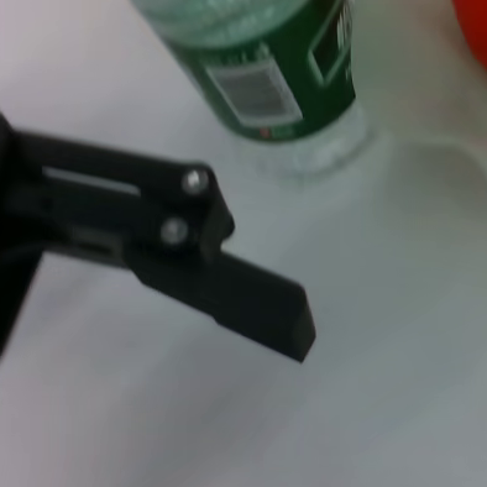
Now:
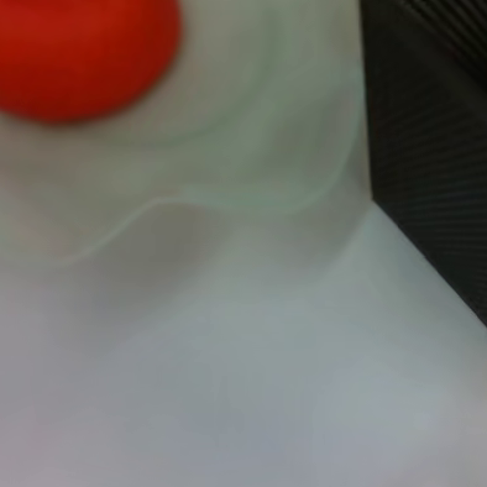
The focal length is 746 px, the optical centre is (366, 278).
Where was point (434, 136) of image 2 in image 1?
out of view
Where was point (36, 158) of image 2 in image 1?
out of view
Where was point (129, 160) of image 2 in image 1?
out of view
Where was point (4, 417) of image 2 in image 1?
[448, 377]
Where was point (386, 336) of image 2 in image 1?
out of view
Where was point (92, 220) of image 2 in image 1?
out of view
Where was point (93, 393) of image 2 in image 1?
out of view
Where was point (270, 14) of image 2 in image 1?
out of view
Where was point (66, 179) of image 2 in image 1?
out of view
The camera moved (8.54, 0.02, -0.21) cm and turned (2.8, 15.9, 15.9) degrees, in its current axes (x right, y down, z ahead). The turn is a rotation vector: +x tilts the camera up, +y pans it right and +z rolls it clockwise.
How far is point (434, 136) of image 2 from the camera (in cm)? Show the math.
Same point in image 1: out of view, so can't triangulate
Estimated depth ~ 18.4 cm
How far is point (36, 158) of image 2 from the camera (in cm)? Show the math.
Same point in image 1: out of view, so can't triangulate
Estimated depth ~ 27.1 cm
